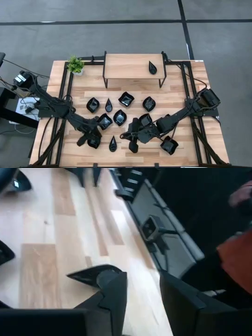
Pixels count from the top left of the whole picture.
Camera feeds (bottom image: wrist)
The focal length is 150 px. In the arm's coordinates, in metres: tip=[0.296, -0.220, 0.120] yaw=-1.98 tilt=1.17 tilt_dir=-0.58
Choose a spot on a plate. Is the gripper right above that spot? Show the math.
Plate: pixel (94, 276)
Spot straight below the gripper: (101, 334)
Gap right in the image: about -0.024 m
Gap up in the image: about 0.073 m
Image right, in the arm's axes = (cos(yaw), sin(yaw)) = (cos(-1.98), sin(-1.98)) = (-0.398, -0.917)
Image up, in the arm's axes = (-sin(yaw), cos(yaw)) = (0.917, -0.398)
Move = gap right * image right + gap up * image up = -0.024 * (-0.398, -0.917) + 0.073 * (0.917, -0.398) = (0.076, -0.007) m
Goal = tip + move = (0.296, -0.220) + (0.076, -0.007) = (0.372, -0.227) m
Distance to move = sqrt(0.076^2 + (-0.007)^2) = 0.076 m
Lined up (within 0.02 m)? 0.076 >= 0.02, so no
